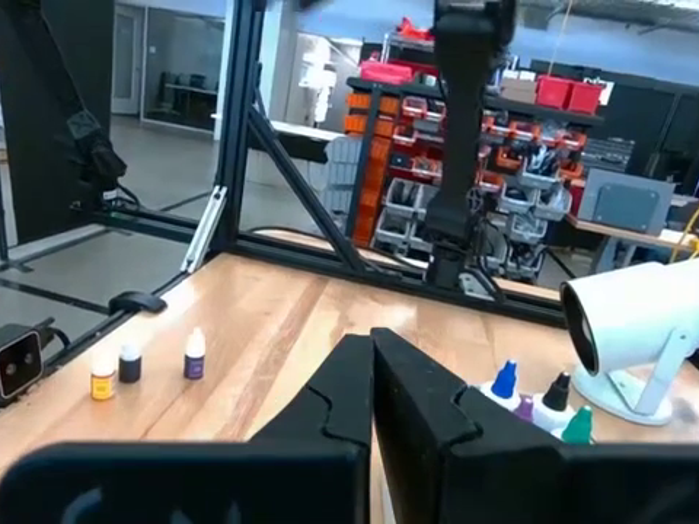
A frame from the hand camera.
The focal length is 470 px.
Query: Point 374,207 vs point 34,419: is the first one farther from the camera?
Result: yep
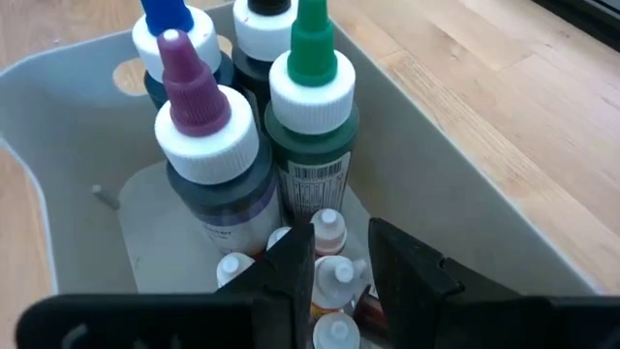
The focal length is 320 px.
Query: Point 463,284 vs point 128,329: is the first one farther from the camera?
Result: yep
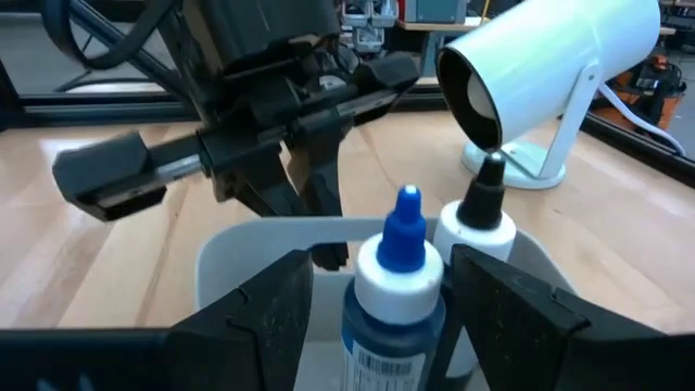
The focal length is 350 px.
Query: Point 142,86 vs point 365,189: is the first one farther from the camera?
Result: yep
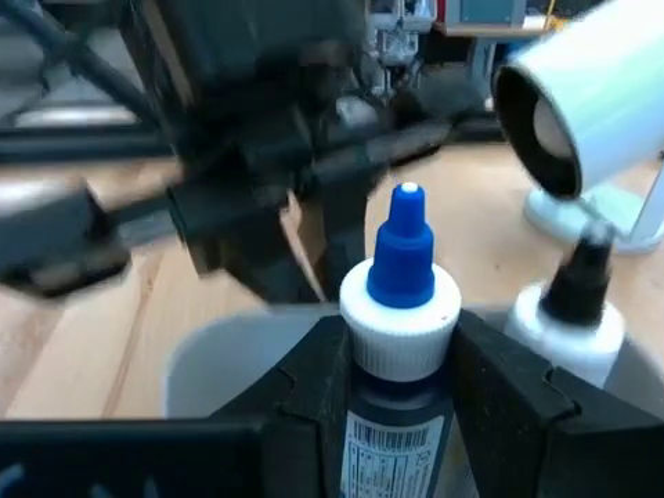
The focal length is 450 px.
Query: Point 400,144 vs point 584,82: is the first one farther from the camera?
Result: nope
